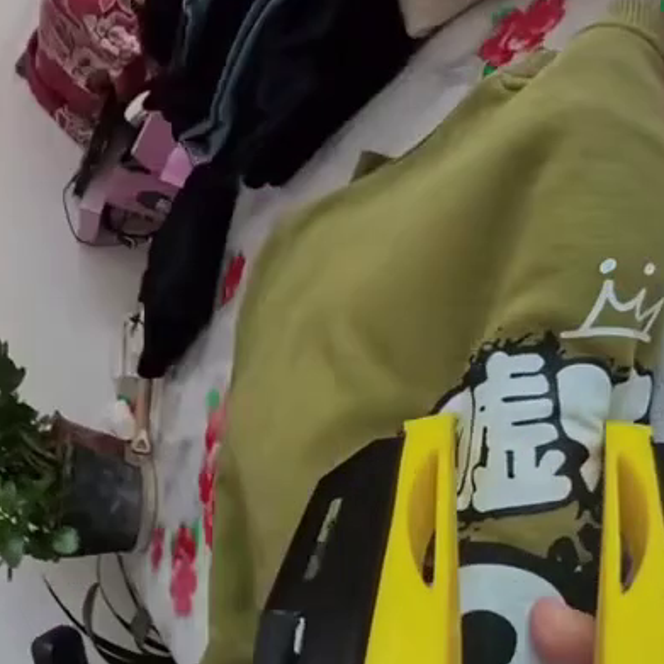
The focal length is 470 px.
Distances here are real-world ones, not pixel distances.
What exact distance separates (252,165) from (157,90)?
0.506ft

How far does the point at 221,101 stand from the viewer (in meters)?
0.480

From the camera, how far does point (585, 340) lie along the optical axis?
4.75 inches

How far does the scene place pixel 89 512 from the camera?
2.200 feet

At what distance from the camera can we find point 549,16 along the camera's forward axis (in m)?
0.273

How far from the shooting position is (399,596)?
6.9 cm

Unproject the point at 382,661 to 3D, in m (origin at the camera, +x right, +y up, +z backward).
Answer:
(0.004, -0.048, -0.059)

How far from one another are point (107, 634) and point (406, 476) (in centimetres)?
118.7

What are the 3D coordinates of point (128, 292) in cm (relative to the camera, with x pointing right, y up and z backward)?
(-51.6, 11.1, -120.1)

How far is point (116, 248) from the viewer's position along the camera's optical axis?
46.71 inches

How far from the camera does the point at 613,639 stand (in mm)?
49

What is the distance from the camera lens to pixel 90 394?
3.762 ft

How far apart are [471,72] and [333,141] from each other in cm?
19.3

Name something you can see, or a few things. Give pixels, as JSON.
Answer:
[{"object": "green long sleeve", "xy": [445, 284]}]

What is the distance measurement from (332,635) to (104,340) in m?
1.244
